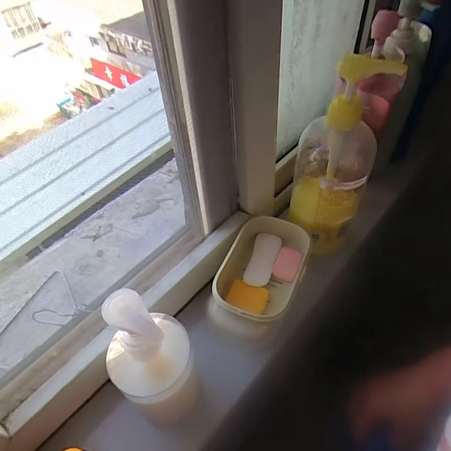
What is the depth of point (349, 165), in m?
0.37
